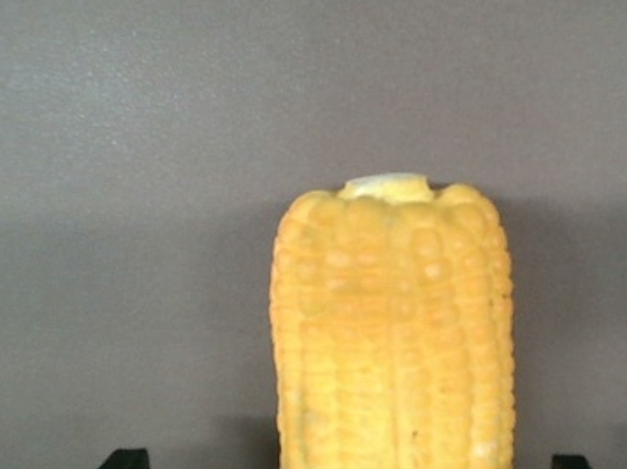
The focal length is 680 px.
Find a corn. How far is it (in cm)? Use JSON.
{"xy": [394, 380], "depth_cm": 12.5}
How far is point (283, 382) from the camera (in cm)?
13.5
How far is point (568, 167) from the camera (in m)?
0.164
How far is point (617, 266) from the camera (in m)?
0.166
